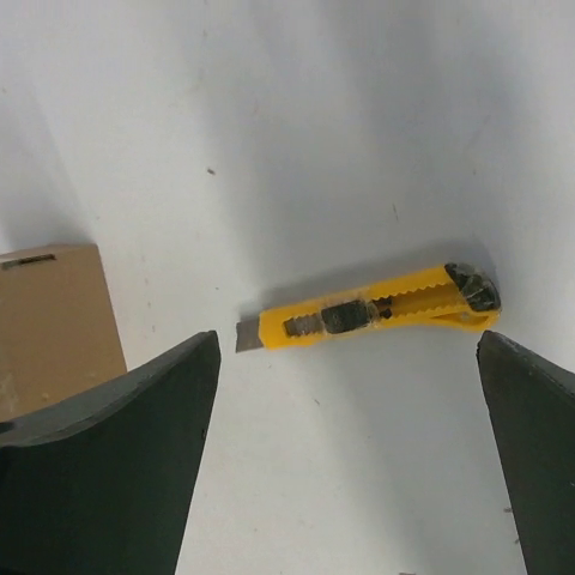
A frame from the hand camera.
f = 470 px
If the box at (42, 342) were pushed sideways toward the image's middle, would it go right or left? right
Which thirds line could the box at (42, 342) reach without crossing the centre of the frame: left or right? left
